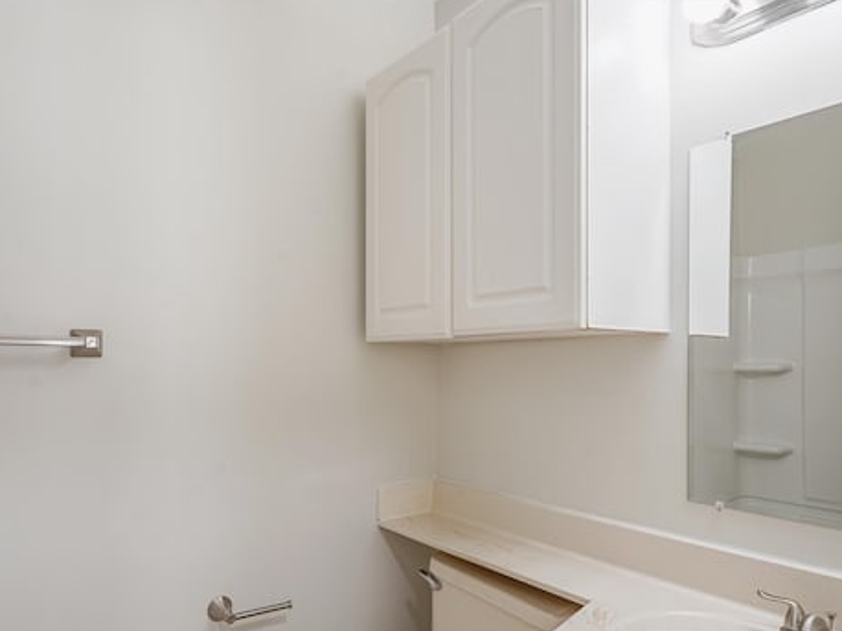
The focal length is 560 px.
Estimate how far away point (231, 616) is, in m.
1.411
